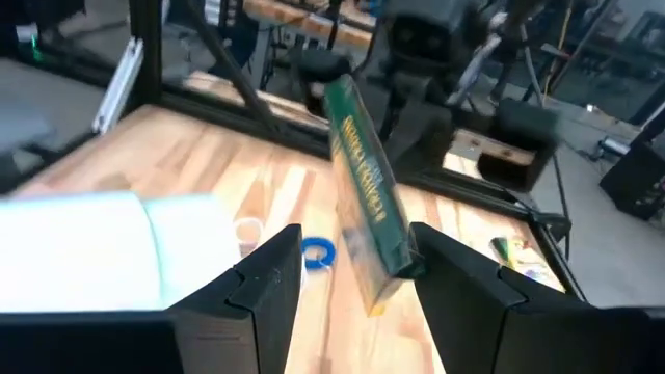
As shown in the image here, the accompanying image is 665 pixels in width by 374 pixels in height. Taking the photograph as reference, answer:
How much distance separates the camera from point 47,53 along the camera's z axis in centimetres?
60.2

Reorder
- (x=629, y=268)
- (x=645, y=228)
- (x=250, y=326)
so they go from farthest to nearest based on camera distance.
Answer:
1. (x=645, y=228)
2. (x=629, y=268)
3. (x=250, y=326)

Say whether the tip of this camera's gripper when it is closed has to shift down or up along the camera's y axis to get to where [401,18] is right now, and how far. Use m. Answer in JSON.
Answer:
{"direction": "up", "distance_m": 0.118}

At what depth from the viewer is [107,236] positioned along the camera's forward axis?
7.17 inches

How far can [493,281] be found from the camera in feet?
0.220

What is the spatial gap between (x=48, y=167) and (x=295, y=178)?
1.046 feet

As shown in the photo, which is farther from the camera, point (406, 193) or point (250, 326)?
point (406, 193)

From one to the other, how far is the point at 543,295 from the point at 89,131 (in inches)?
23.12

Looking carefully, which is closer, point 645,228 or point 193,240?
point 193,240

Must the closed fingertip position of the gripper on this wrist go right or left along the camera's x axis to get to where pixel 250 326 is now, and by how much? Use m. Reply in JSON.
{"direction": "left", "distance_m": 0.025}

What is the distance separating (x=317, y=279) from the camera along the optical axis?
0.398 m

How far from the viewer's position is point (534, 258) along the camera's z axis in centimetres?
54.2

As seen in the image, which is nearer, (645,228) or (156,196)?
(156,196)

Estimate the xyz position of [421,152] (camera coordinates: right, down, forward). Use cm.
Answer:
(6.0, -2.2, 22.7)

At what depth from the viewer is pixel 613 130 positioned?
13.977 ft

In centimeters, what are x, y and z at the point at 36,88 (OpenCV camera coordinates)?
(-46.8, -15.3, 53.4)

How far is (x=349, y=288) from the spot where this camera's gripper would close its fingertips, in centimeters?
31.1

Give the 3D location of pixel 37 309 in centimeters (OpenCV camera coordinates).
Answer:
(-13.4, 5.7, 15.4)

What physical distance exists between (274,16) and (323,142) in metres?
1.129

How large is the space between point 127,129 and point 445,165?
0.577m

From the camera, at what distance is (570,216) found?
2510mm

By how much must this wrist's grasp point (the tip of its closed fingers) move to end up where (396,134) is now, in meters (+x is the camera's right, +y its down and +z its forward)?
(0.031, -0.051, 0.106)

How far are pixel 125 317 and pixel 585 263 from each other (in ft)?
8.677

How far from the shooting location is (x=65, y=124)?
0.487 metres

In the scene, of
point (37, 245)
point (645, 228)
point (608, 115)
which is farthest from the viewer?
point (608, 115)

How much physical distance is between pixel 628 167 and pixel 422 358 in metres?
3.517

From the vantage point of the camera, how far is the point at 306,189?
1.726ft
